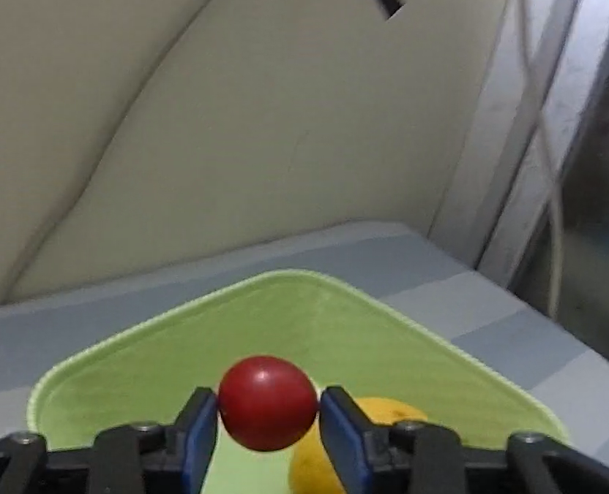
Query: which one is more distant the spot at pixel (319, 378) or the spot at pixel (15, 490)
Result: the spot at pixel (319, 378)
Query: Estimate, in the real 3D scene, the distance from the spot at pixel (321, 249) to the spot at pixel (573, 470). (Unit: centimetres)
Result: 34.1 centimeters
Query: camera to the spot at pixel (330, 284) distance pls
(Unit: centimetres)
Result: 27.5 centimeters
Query: Say the depth of the spot at pixel (301, 38). (Unit: centimetres)
Result: 33.6 centimeters
Query: the spot at pixel (60, 295) or the spot at pixel (321, 249) nearer to camera
Result: the spot at pixel (60, 295)
Query: Would you say the spot at pixel (573, 470) sits under 5 centimeters away from the camera? True or false?
Result: false
Query: In three-dimensional space, how far apart are the spot at pixel (60, 295) and the spot at pixel (330, 284), in centimetres?
Result: 16.9 centimeters
